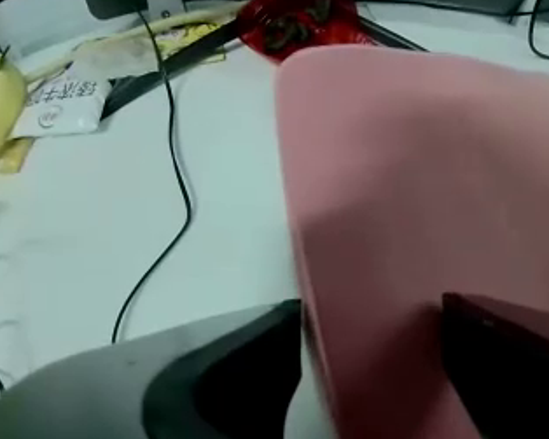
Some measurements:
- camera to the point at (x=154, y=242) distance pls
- Approx. 14.7 cm
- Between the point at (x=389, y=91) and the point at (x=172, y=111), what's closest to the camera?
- The point at (x=389, y=91)
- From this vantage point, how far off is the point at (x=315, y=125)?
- Approx. 15.0 cm
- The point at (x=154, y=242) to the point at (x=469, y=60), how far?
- Approx. 27.8 cm
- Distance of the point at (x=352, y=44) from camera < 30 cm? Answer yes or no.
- Yes
